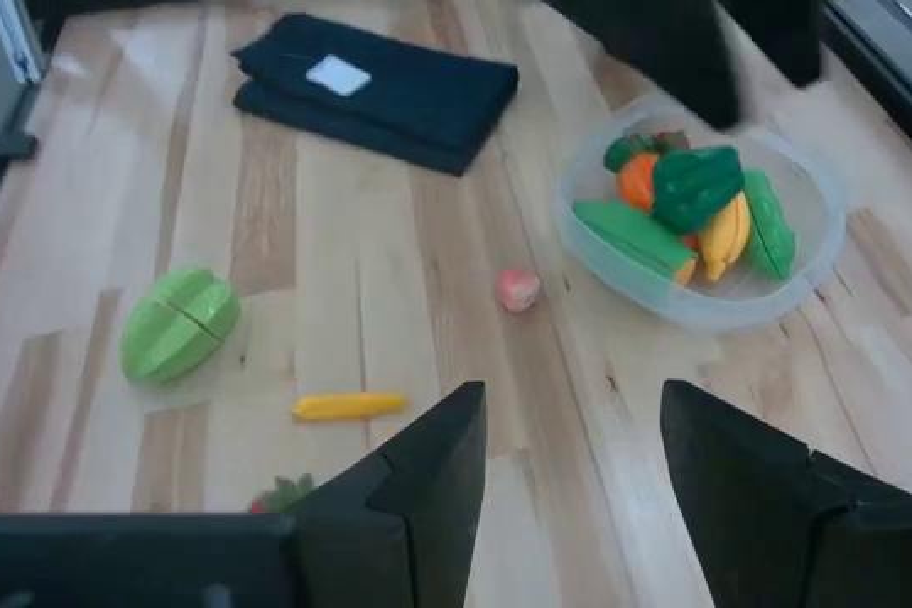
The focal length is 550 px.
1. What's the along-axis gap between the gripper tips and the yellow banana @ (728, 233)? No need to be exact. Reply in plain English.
Counting only the direction the gripper points, the yellow banana @ (728, 233) is ahead of the jaw tips by 0.24 m.
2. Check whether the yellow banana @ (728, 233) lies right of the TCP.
Yes.
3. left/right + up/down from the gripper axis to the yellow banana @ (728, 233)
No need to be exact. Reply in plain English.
In the tool frame, pointing the fingers straight at the yellow banana @ (728, 233) calls for a shift of 0.12 m to the right and 0.02 m down.
